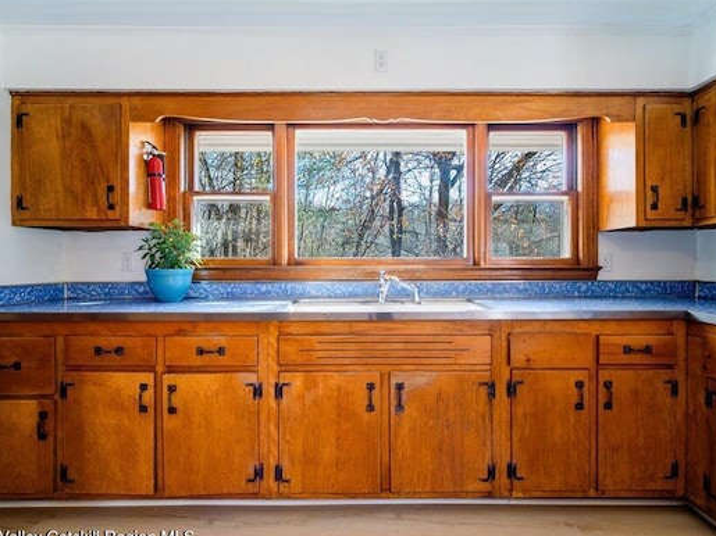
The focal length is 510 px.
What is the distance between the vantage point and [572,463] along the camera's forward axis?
230cm

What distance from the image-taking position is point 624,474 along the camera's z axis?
229cm

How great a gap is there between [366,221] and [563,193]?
1153 mm

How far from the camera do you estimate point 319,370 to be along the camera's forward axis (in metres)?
2.34

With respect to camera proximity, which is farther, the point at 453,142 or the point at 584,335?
the point at 453,142

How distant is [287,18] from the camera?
258 centimetres

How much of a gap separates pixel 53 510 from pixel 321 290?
165 cm

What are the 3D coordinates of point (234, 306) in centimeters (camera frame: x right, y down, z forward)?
(-60, 19, 253)

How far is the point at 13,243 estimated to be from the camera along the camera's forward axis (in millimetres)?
2727

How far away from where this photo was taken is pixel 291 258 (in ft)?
9.80

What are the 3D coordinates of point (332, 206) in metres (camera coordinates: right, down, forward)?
(-0.14, -0.36, 3.01)

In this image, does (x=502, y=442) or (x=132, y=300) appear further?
(x=132, y=300)

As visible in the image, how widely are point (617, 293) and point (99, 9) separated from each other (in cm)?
310

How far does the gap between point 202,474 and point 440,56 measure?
2.34m

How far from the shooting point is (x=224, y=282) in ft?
9.73

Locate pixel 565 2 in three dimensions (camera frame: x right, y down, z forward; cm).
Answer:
(98, -126, 239)

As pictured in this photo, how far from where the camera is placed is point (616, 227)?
2.74m

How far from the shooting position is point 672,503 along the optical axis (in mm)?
2349

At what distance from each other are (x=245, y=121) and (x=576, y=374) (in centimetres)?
208

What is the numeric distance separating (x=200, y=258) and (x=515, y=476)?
76.6 inches

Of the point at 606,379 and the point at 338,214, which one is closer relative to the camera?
the point at 606,379
